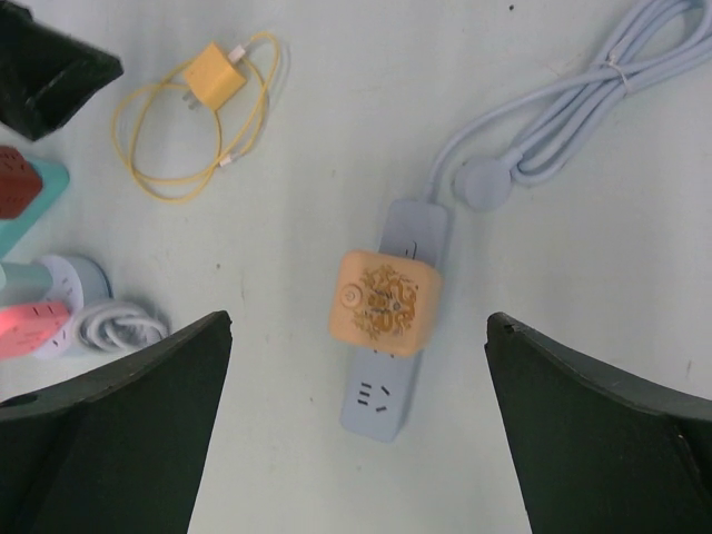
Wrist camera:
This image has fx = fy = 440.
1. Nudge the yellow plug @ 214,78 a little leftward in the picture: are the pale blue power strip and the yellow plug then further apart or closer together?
Closer together.
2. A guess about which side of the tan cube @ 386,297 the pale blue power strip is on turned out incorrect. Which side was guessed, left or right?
Right.
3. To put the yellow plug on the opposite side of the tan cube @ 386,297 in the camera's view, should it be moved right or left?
Right.
